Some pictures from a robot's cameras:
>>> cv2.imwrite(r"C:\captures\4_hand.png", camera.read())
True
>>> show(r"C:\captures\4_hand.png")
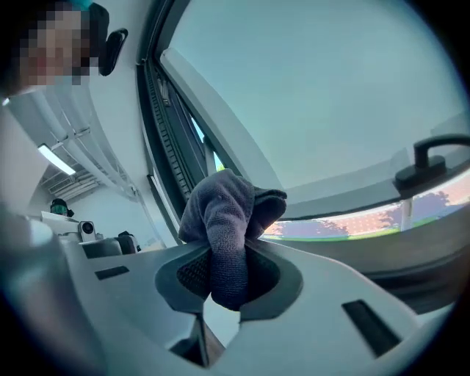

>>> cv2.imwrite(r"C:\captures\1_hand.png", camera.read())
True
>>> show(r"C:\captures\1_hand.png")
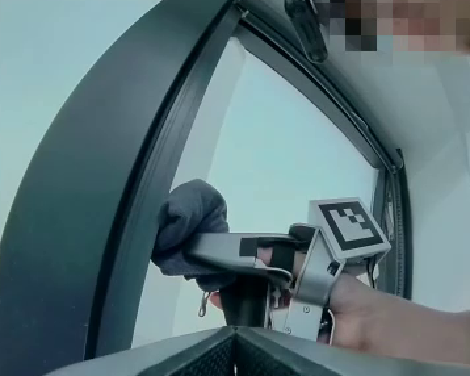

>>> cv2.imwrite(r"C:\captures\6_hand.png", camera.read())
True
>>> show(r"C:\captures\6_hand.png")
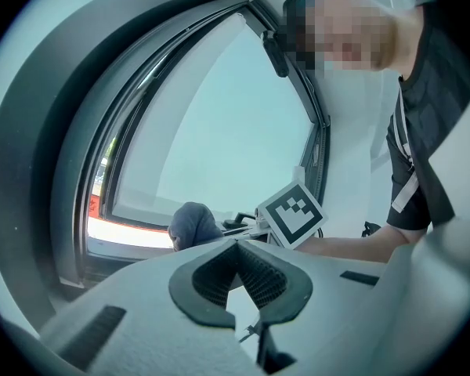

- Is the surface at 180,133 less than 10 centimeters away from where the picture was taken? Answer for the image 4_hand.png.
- No
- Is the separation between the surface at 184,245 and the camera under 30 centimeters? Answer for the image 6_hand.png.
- Yes
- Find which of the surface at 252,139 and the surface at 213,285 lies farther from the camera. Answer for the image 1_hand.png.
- The surface at 252,139
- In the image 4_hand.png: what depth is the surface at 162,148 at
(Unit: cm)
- 25.1 centimeters
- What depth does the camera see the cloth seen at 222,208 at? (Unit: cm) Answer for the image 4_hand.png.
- 9.2 centimeters
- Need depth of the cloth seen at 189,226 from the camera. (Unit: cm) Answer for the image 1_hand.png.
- 19.0 centimeters
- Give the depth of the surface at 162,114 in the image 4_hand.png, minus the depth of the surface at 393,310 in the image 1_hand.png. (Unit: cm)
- 11.2 centimeters
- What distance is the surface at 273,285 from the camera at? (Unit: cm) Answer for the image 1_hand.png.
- 17.3 centimeters
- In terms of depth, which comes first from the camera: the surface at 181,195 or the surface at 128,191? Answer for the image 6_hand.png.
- The surface at 128,191
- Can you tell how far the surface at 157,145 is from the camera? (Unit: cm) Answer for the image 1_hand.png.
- 19.4 centimeters
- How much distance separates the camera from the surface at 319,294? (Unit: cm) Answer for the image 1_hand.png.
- 13.4 centimeters
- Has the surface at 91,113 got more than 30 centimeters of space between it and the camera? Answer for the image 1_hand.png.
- No
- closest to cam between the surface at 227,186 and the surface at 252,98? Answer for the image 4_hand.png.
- The surface at 227,186
